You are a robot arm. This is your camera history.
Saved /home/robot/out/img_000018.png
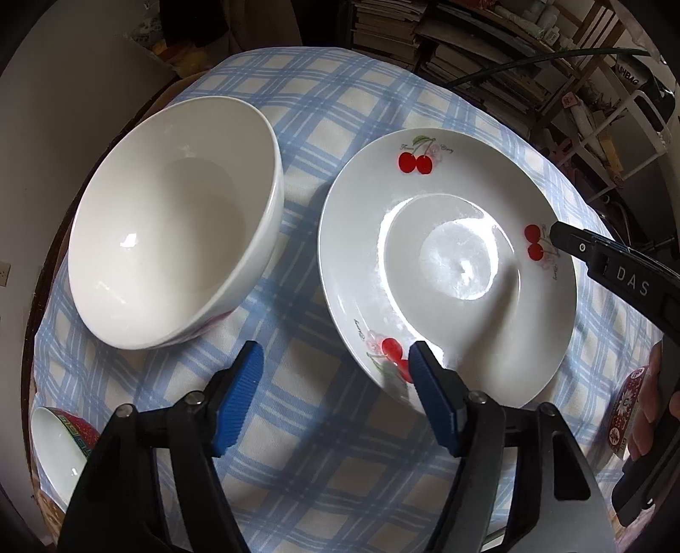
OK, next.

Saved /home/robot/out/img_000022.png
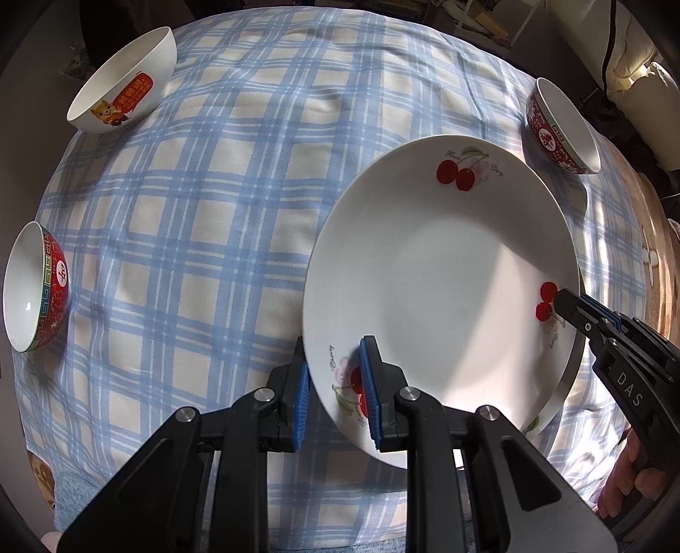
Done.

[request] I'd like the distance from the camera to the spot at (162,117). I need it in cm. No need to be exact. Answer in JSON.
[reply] {"value_cm": 16}
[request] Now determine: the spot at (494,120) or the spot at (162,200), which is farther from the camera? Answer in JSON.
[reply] {"value": "spot at (494,120)"}
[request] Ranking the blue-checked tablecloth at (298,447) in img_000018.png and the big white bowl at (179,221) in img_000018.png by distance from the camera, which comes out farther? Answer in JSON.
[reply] {"value": "big white bowl"}
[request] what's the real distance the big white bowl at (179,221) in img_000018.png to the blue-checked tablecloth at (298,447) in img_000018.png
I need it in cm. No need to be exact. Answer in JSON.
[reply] {"value_cm": 16}
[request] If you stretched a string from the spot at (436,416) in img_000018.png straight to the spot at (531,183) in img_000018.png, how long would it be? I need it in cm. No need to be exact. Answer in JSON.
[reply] {"value_cm": 18}
